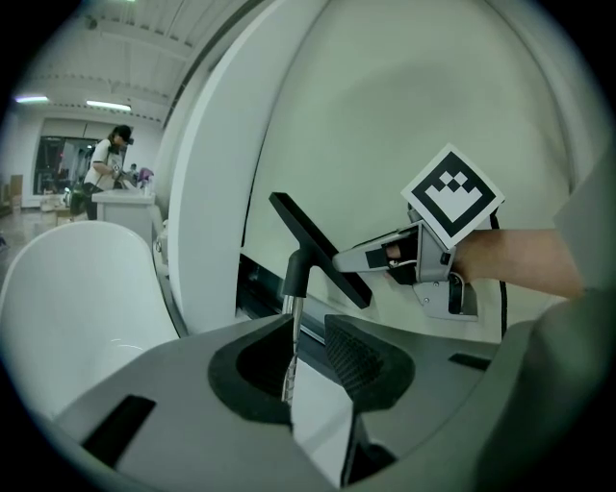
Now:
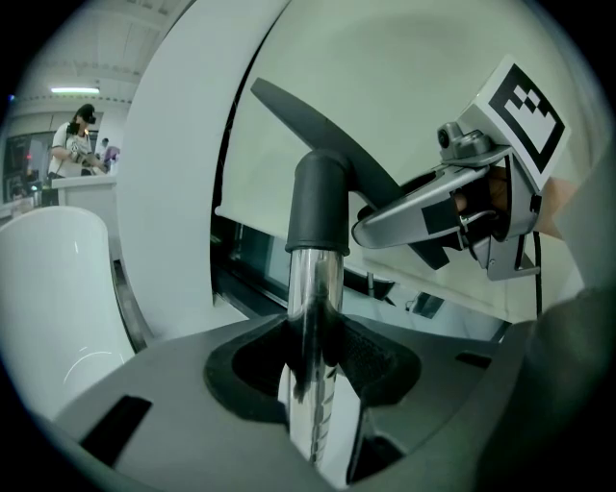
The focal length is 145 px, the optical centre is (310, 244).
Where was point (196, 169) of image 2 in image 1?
[231, 223]
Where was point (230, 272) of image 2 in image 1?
[248, 290]
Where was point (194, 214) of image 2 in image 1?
[229, 252]
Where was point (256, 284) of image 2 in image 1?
[269, 302]
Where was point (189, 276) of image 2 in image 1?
[221, 293]
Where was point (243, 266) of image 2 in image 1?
[260, 286]
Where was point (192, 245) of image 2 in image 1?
[226, 272]
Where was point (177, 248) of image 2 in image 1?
[216, 274]
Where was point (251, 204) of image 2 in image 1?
[268, 253]
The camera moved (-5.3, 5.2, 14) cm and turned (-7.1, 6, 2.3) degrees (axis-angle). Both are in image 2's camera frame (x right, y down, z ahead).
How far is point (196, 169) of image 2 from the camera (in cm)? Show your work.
Match in image 1: (231, 223)
Lens distortion: too large to triangulate
Depth ~ 23.6 cm
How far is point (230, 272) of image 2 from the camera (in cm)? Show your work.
Match in image 1: (248, 290)
Lens distortion: too large to triangulate
Depth ~ 51.5 cm
